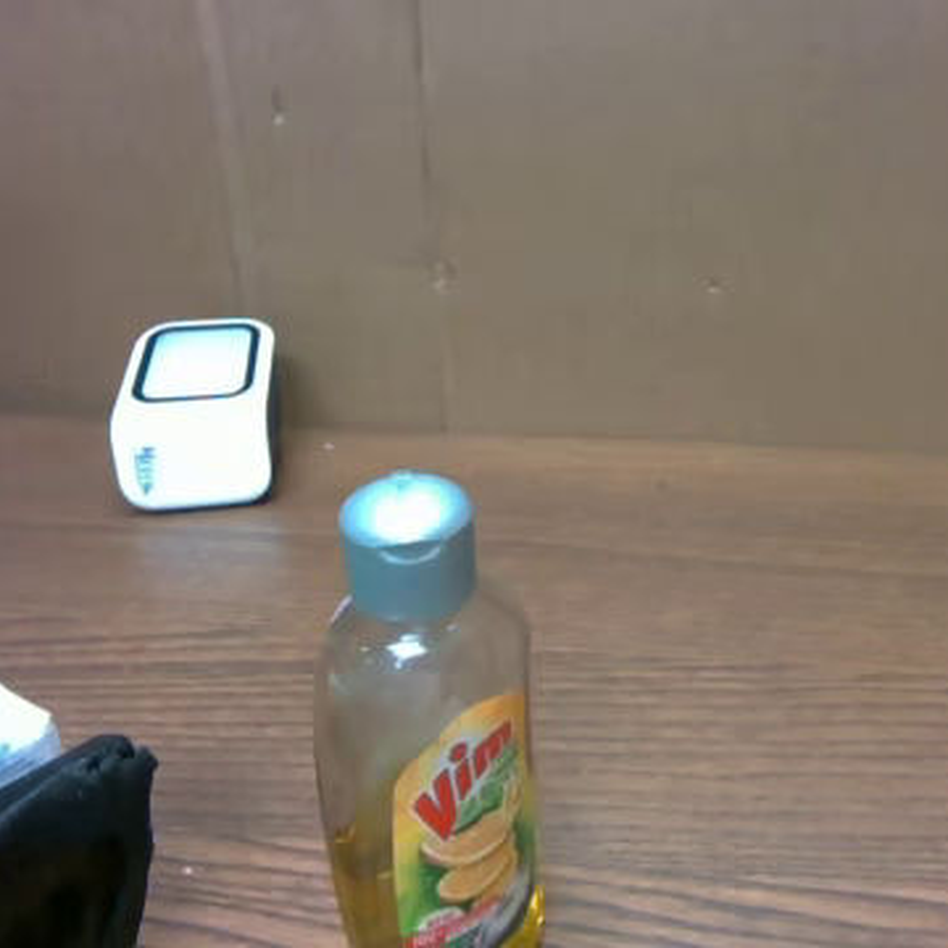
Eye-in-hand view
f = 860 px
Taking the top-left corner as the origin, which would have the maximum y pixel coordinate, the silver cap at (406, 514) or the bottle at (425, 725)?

the bottle

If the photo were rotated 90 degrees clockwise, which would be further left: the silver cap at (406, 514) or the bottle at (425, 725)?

the bottle

